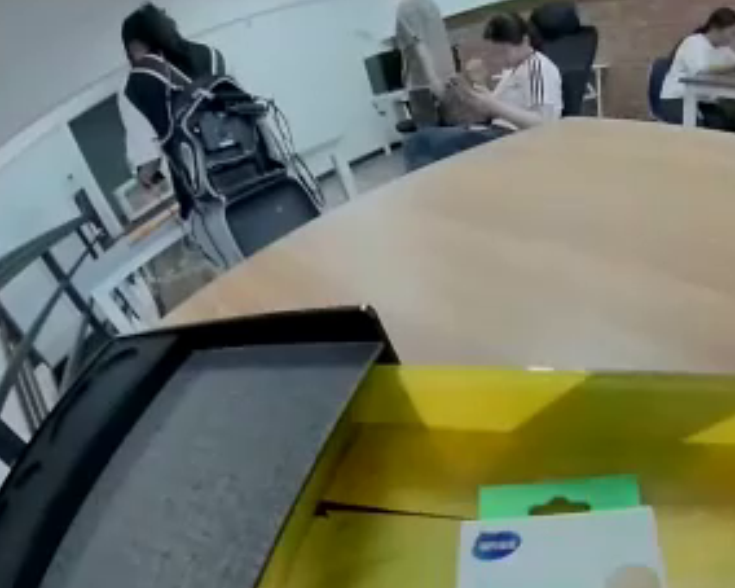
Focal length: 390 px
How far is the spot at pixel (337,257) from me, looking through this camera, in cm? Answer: 48.8 cm
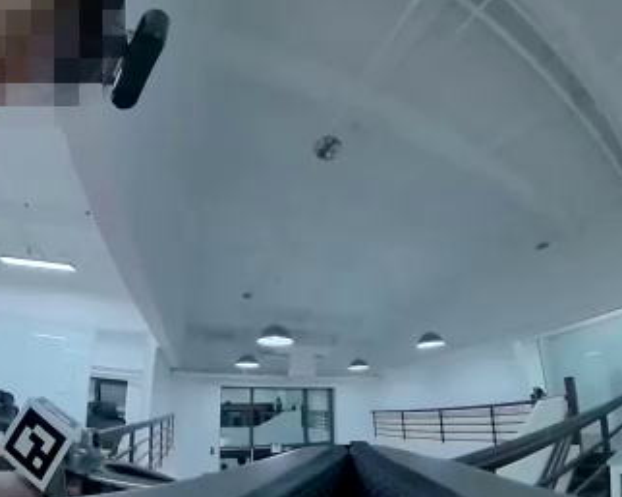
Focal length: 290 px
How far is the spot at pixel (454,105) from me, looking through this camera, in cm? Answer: 233.0 cm
